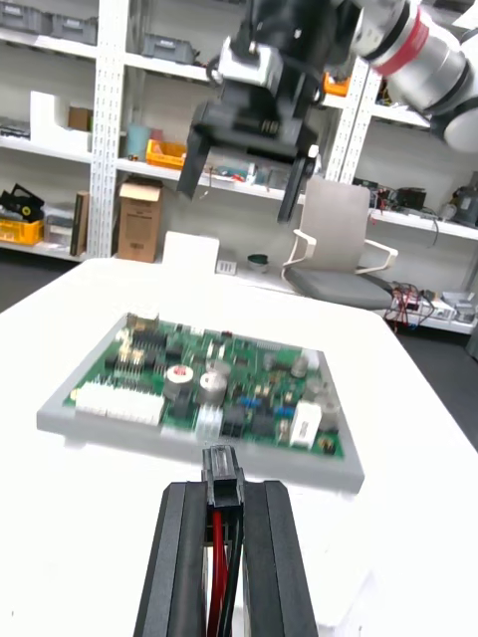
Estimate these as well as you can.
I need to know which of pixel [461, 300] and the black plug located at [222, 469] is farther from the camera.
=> Pixel [461, 300], by depth.
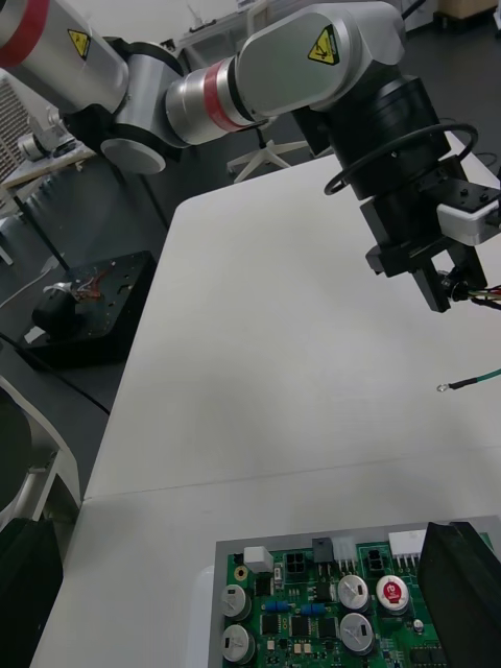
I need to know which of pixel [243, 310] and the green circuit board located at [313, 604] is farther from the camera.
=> Pixel [243, 310], by depth.
